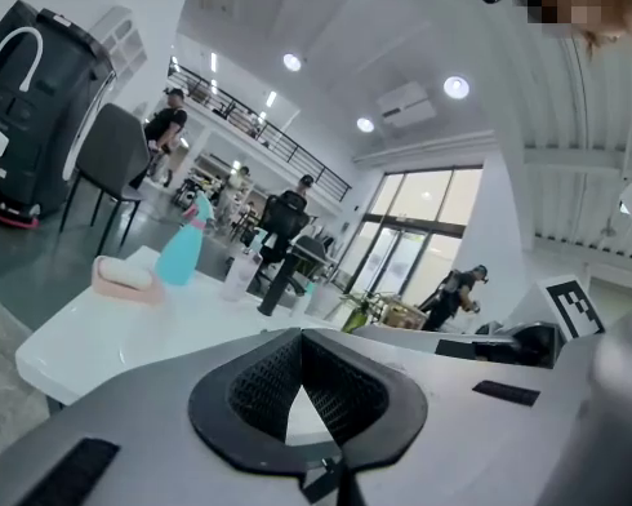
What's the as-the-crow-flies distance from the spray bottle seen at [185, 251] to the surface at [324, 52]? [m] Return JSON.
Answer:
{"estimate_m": 6.30}
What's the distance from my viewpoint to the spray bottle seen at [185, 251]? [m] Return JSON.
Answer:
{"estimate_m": 0.36}
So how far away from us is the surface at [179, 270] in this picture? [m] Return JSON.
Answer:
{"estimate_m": 0.35}
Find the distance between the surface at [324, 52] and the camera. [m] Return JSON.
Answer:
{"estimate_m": 3.68}
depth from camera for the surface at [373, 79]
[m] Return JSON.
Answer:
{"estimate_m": 4.01}
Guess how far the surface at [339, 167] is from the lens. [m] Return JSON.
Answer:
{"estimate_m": 6.68}
